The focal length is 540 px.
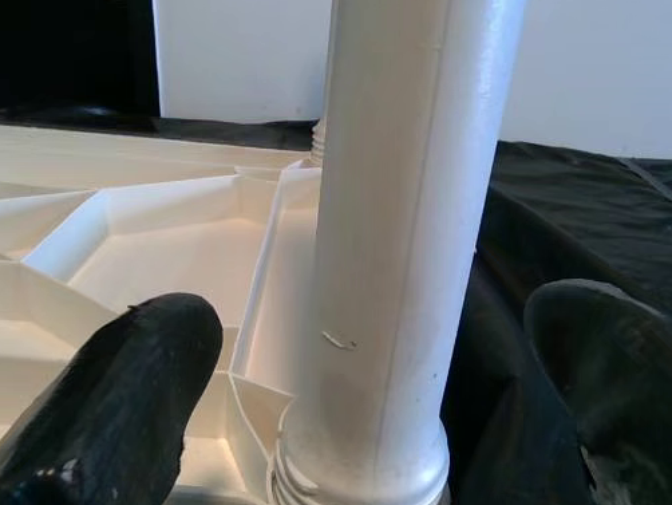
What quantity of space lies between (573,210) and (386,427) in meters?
0.450

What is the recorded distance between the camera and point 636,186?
0.576 metres

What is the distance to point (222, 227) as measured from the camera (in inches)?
12.48

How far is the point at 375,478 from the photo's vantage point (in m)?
0.114

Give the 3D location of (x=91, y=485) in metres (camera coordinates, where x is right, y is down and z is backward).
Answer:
(-0.026, 0.025, -0.057)

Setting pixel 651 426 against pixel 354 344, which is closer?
pixel 651 426

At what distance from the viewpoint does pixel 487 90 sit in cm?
9.1

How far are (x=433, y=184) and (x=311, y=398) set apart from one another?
0.054 metres

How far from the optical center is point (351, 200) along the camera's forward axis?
98 mm

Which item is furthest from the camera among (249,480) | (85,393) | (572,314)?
(249,480)

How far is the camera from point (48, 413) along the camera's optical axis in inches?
2.31

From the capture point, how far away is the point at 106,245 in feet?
0.931

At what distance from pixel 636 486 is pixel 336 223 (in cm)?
6.2

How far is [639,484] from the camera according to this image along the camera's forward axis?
0.232 ft

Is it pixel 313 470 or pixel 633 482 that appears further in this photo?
pixel 313 470

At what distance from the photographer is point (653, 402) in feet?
0.223

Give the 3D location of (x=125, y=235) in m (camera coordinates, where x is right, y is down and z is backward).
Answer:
(-0.116, -0.010, -0.297)

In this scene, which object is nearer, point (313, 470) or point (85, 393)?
point (85, 393)

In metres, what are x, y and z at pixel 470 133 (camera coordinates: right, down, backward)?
(0.023, -0.020, -0.092)

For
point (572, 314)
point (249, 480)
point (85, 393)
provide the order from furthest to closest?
point (249, 480) → point (572, 314) → point (85, 393)

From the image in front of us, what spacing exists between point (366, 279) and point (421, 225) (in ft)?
0.048

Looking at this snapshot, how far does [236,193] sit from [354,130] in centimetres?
23.8

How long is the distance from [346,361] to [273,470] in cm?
4.0
